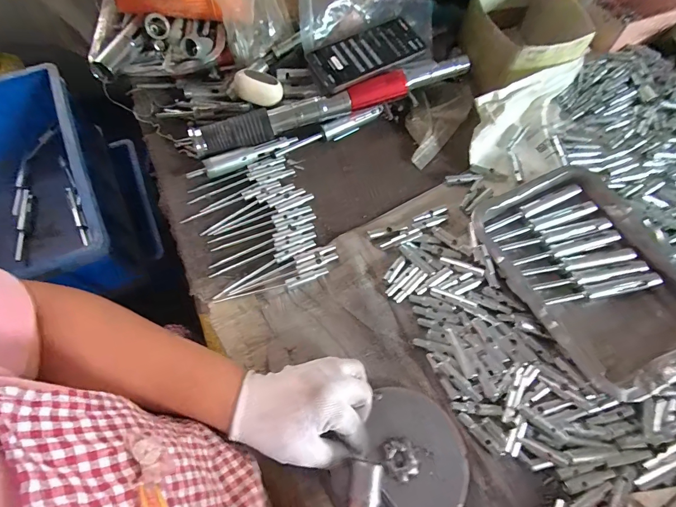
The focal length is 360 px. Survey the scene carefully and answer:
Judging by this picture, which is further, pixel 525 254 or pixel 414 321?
pixel 525 254

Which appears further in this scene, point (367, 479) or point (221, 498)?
point (367, 479)

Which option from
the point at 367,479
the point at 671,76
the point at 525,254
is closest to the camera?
the point at 367,479

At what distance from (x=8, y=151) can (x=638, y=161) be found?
100.0 centimetres

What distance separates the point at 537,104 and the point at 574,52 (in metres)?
0.076

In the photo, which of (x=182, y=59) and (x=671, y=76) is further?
(x=671, y=76)

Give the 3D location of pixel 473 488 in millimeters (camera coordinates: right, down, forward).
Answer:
(126, 218, 335)

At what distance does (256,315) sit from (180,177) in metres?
0.208

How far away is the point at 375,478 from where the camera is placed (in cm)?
30.2

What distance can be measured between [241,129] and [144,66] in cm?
16.2

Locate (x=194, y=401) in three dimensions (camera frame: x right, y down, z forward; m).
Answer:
(-0.126, 0.129, 0.317)

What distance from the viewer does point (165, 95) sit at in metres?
0.516

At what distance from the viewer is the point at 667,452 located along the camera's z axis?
1.155 feet

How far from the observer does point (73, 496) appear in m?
0.171

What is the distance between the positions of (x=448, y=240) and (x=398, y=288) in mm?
88

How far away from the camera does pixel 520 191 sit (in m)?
0.462

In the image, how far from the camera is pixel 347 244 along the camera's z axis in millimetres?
440

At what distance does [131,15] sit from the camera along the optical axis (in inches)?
19.00

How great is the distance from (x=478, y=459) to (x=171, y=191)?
0.452 m

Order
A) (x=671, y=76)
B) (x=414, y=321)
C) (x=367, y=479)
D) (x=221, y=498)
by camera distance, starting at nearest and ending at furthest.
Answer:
1. (x=221, y=498)
2. (x=367, y=479)
3. (x=414, y=321)
4. (x=671, y=76)

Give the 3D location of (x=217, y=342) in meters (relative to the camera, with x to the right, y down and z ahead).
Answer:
(-0.127, 0.094, 0.383)

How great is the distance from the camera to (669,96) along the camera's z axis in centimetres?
56.3

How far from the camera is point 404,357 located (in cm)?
38.7
